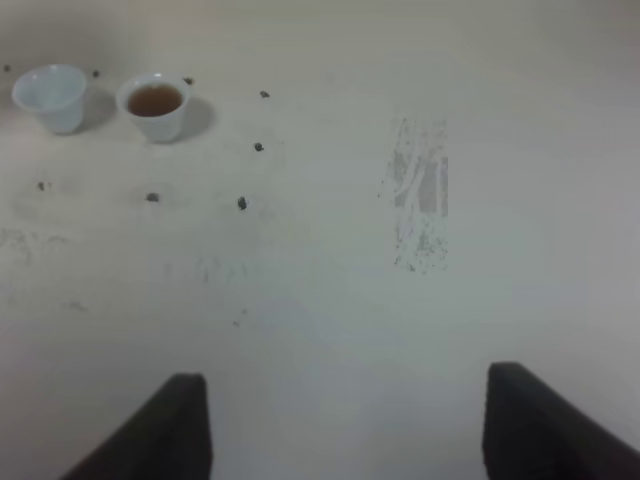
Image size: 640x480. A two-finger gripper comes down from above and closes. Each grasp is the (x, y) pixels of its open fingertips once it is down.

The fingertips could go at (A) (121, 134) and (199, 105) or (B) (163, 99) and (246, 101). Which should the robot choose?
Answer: A

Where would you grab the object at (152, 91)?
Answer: [[115, 128], [203, 109]]

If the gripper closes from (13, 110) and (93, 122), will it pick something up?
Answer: Yes

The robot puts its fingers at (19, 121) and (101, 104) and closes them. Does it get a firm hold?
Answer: Yes

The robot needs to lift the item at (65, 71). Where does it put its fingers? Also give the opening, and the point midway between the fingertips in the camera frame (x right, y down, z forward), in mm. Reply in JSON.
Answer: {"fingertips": [[15, 123], [103, 96]], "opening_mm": 90, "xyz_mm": [-272, -119, 529]}

